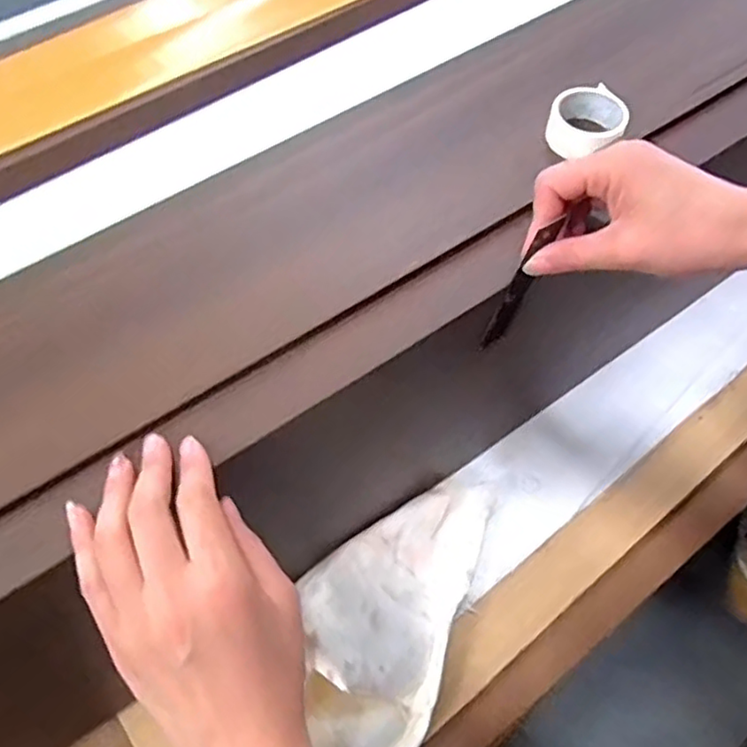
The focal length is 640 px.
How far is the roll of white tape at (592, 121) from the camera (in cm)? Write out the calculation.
Edges: (547, 121), (629, 121)
Physical size ~ 10.1 cm
Size in the image = 629 - 547 = 82 px
Depth = focal length * physical size / size in the image = 640 * 10.1 / 82 = 78.8 cm
